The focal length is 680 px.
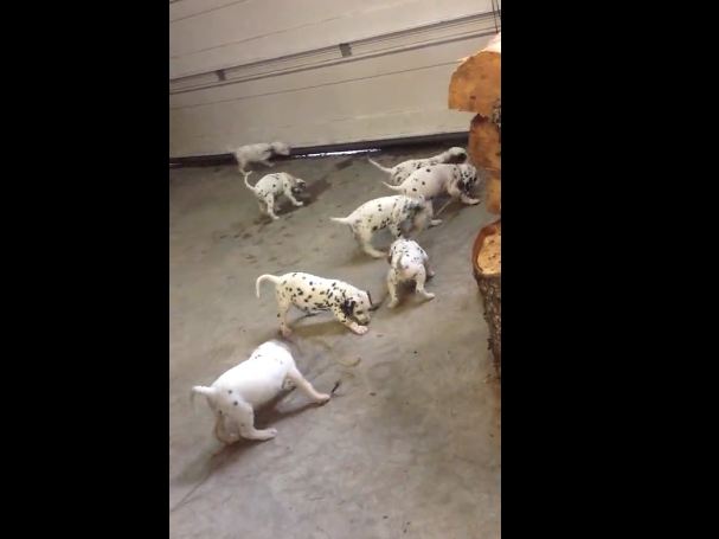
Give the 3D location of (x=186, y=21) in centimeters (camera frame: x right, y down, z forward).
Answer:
(-150, -214, 584)

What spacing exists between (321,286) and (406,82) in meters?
2.53

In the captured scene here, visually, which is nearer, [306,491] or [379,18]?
[306,491]

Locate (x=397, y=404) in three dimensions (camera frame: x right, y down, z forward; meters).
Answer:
(0.14, 0.49, 2.46)

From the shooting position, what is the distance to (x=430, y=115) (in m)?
5.15

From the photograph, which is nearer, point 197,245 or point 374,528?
point 374,528

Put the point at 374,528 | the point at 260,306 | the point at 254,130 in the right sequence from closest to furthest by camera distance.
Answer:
the point at 374,528 < the point at 260,306 < the point at 254,130

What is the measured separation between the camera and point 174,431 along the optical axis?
2687 millimetres

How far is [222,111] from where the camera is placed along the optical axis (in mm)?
6263

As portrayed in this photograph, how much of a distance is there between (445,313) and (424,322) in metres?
0.11

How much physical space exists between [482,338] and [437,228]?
1362mm

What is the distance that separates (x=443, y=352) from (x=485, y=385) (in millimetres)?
310

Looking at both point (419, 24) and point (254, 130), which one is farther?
point (254, 130)

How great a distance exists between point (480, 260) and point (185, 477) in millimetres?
1282

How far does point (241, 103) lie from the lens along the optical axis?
6081 mm

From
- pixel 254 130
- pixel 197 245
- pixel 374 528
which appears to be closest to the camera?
pixel 374 528

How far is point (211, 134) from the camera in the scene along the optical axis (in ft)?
21.2

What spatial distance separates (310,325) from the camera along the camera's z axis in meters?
3.28

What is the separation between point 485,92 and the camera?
7.23ft

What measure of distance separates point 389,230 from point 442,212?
1.12 ft

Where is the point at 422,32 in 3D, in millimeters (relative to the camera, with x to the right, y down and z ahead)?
(444, -1678, 4827)

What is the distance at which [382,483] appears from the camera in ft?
6.80

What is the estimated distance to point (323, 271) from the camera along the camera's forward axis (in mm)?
3773
